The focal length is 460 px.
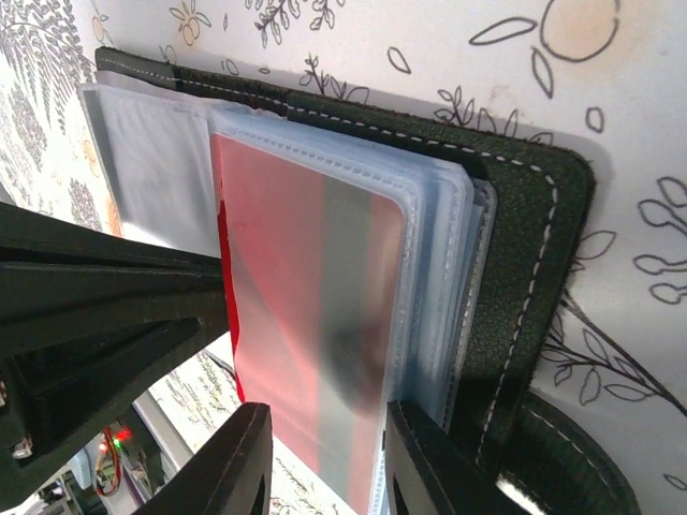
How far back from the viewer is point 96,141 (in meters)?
0.16

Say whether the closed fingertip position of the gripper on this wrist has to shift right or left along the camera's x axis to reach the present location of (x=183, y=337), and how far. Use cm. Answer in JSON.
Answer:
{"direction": "left", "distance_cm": 4.3}

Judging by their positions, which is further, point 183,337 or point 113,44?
point 113,44

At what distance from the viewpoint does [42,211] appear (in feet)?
1.11

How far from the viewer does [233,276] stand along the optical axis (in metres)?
0.12

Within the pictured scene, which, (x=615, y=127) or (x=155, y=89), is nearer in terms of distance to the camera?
(x=615, y=127)

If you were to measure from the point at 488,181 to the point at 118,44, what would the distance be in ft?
0.45

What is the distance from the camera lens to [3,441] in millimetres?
98

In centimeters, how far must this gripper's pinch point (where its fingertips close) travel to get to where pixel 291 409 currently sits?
2.7

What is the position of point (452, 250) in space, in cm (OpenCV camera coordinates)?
(1.7, -0.1, 7.2)

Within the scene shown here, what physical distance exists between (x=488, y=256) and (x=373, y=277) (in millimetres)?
20

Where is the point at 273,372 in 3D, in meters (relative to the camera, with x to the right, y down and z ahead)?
(-0.018, 0.030, 0.118)

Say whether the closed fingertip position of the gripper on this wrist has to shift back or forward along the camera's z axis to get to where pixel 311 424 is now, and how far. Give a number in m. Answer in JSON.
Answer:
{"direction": "forward", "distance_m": 0.019}

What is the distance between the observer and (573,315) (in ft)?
0.23

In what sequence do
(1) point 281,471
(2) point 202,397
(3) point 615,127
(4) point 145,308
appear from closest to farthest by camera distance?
(3) point 615,127 → (4) point 145,308 → (1) point 281,471 → (2) point 202,397

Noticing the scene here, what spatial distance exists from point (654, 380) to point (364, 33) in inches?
2.74

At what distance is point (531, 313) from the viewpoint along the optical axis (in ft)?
0.23

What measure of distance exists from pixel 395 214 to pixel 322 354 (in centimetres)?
4.1

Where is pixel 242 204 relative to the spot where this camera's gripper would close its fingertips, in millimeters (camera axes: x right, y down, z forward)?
(-21, -47, 6)

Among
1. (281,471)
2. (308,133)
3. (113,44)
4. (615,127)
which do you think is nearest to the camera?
(615,127)

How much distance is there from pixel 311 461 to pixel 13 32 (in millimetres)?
261

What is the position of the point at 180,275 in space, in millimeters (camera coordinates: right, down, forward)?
(-42, 5, 116)

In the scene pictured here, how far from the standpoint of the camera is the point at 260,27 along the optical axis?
0.10m

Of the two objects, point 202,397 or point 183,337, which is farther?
point 202,397

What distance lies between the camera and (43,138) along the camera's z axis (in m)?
0.26

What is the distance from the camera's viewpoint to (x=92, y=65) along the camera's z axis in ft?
0.56

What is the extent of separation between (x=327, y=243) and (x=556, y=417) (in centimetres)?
4.9
